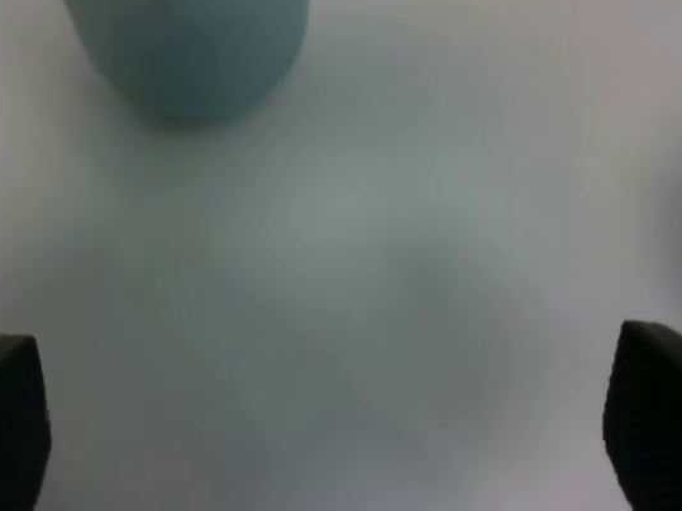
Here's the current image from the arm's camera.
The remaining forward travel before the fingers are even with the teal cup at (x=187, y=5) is 8.1 cm.
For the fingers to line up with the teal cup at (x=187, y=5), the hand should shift 3.1 cm left.
